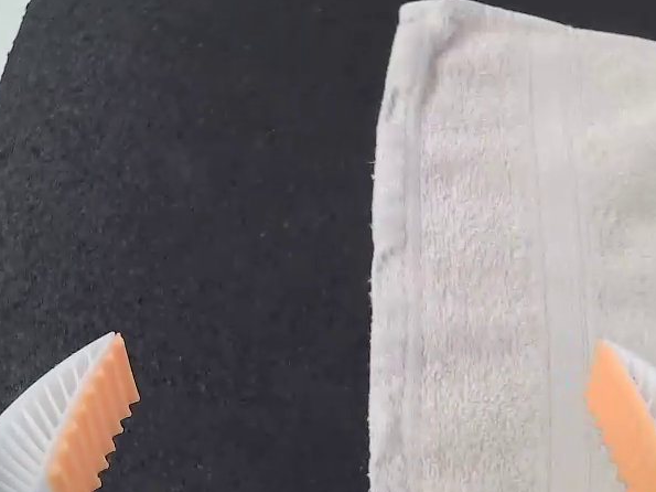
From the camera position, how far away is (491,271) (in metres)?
0.229

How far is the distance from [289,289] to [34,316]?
0.372 feet

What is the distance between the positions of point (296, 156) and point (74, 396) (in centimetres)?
16.5

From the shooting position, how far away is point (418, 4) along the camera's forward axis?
26.7 centimetres

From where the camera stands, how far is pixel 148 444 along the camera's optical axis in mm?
213

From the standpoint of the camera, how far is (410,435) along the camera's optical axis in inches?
8.29

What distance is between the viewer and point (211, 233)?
0.785 ft

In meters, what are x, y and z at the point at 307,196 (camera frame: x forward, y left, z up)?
(0.243, 0.008, 0.020)

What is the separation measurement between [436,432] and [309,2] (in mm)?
204

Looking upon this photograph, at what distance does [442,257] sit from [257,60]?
0.402ft

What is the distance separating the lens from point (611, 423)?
0.108m

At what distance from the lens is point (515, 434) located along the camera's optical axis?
207 mm

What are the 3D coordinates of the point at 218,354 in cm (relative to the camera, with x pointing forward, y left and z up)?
(22.4, 4.2, -4.1)

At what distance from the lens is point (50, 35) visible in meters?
0.281

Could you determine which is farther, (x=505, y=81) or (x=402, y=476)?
(x=505, y=81)

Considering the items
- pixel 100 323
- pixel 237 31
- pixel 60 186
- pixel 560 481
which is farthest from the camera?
pixel 237 31

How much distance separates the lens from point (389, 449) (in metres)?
0.210

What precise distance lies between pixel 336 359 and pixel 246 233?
6.1cm

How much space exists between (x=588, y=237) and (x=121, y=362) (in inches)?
7.43

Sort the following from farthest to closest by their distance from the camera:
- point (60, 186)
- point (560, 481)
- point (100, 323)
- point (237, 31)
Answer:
point (237, 31) > point (60, 186) > point (100, 323) > point (560, 481)

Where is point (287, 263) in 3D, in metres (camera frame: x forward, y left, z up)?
(0.234, 0.016, -0.007)

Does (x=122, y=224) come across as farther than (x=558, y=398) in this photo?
Yes

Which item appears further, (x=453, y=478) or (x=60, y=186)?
(x=60, y=186)
